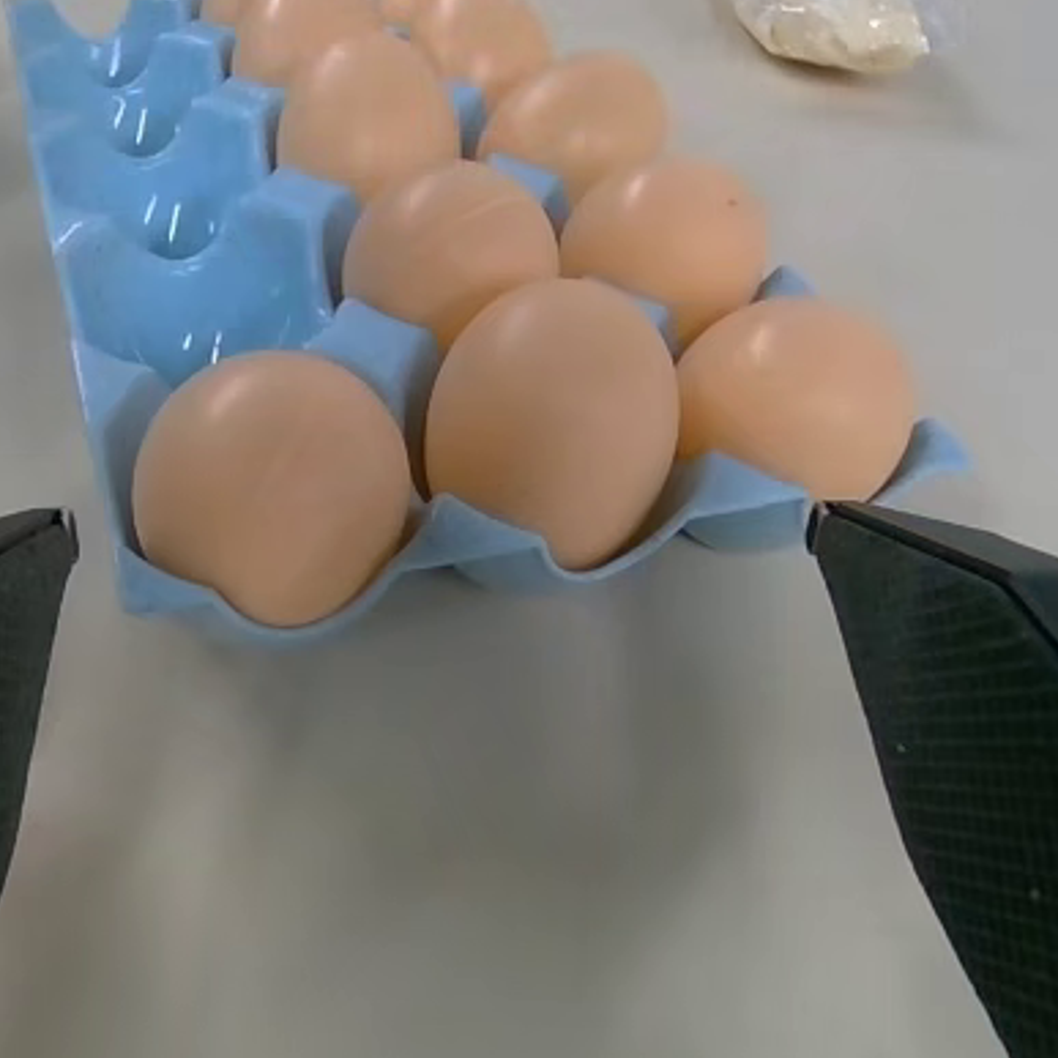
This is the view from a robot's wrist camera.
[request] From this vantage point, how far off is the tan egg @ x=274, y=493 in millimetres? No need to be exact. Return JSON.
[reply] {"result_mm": 149}
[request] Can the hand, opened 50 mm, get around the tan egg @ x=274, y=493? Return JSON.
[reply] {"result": true}
